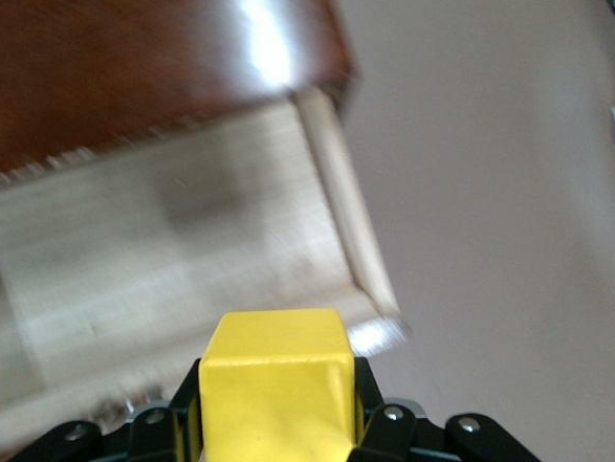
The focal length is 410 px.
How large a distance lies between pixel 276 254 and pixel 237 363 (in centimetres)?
16.1

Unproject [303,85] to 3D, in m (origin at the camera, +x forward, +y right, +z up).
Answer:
(0.204, -0.002, 0.073)

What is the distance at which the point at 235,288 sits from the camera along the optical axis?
0.939 feet

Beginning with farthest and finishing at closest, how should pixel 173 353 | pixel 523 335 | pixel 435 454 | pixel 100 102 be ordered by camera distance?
pixel 523 335, pixel 173 353, pixel 100 102, pixel 435 454

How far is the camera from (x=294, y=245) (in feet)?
0.945

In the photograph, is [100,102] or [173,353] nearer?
[100,102]

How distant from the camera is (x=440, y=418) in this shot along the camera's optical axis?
15.92 inches

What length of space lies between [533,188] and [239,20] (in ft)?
1.153

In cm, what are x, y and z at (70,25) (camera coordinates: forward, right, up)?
(19.9, -11.8, 10.2)

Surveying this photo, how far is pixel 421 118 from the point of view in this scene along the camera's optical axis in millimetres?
418

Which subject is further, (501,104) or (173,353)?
(501,104)

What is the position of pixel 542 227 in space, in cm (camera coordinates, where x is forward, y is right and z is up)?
(41.8, 24.4, 0.3)

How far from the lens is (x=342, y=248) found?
289 millimetres

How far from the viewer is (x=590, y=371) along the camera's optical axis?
0.414 meters

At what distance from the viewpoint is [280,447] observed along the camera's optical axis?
0.130 m

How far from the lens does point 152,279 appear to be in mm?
283

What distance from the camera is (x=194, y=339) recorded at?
284 millimetres

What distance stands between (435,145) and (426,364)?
8.80 inches

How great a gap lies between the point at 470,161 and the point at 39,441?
41.4 cm

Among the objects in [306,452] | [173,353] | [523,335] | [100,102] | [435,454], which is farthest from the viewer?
[523,335]

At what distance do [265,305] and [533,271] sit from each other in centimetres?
29.3

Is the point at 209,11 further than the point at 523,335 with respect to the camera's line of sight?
No

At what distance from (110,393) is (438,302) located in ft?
0.993
